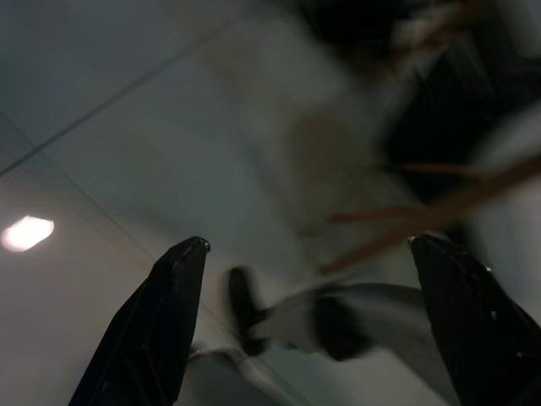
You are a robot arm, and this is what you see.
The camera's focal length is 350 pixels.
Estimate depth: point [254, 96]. It's about 0.962 m away.
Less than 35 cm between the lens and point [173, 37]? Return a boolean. false
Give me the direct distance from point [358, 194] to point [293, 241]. I'd say 0.345 m.
